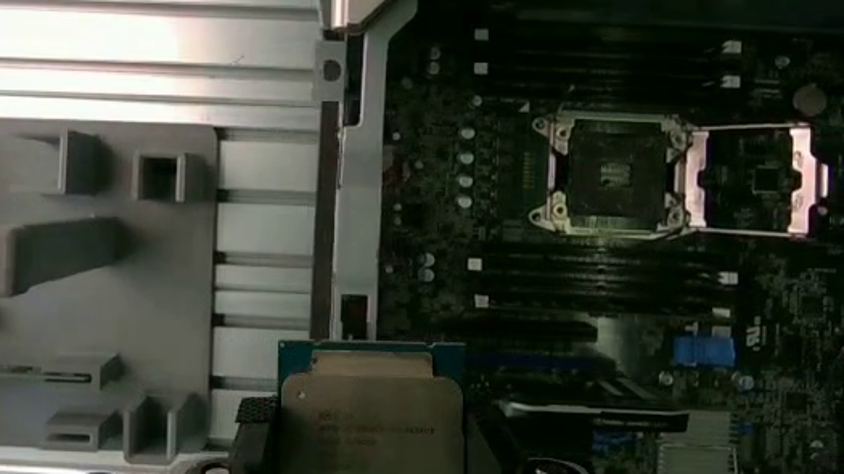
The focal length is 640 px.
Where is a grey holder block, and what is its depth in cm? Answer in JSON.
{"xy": [4, 261], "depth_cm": 26.4}
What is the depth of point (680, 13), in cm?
35.8
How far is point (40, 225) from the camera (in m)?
0.303
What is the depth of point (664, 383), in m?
0.380
